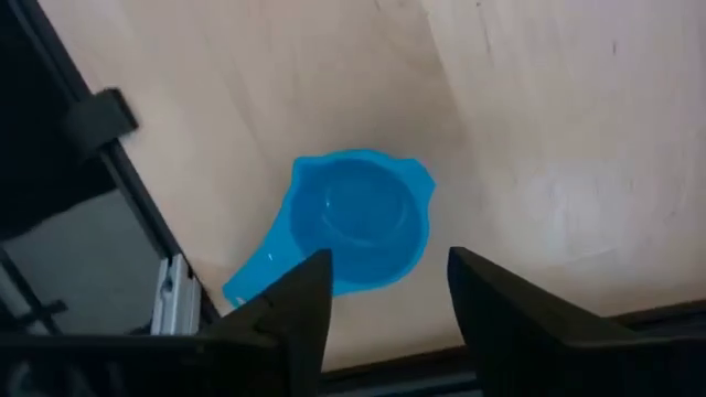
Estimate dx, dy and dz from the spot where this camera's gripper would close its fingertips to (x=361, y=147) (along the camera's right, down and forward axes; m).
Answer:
(-0.008, -0.047, 0.076)

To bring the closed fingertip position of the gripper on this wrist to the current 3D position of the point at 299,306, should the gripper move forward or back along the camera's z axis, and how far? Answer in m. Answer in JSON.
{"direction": "back", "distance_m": 0.040}

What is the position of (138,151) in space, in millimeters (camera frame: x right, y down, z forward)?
(-132, -31, 216)

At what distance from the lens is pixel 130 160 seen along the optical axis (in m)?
0.22

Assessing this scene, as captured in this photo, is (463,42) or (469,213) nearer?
(463,42)

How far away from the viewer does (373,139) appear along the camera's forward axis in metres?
0.18

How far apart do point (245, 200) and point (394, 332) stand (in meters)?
0.12

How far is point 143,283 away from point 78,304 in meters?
0.07

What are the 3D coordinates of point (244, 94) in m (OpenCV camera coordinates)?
(-0.059, -0.057, 0.189)

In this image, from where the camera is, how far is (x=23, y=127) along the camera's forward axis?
22.6cm

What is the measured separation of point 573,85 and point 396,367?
18.1 centimetres

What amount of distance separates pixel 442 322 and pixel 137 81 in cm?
22.3

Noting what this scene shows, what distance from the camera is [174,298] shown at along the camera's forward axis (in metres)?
0.22

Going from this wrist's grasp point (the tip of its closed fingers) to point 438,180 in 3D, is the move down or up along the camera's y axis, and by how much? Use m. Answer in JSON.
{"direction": "up", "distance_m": 0.030}

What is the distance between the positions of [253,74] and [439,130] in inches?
3.92

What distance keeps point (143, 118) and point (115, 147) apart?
0.03 metres

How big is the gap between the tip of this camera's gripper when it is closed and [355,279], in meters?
0.07

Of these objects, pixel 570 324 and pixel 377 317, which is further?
pixel 377 317

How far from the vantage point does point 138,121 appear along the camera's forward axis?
0.21 metres

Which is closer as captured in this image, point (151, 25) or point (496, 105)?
point (496, 105)

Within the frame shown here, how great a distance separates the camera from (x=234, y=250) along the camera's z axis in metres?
0.23

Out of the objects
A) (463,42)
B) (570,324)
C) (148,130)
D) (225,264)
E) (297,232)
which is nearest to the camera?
(570,324)

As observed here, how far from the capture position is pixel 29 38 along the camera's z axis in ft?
0.67

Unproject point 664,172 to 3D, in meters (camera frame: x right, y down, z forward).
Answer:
(0.138, -0.013, 0.159)

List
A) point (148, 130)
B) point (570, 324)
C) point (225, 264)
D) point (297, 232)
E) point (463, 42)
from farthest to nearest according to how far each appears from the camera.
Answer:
1. point (225, 264)
2. point (148, 130)
3. point (297, 232)
4. point (463, 42)
5. point (570, 324)

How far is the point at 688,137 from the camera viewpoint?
0.499 feet

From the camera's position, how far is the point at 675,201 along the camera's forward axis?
0.529 feet
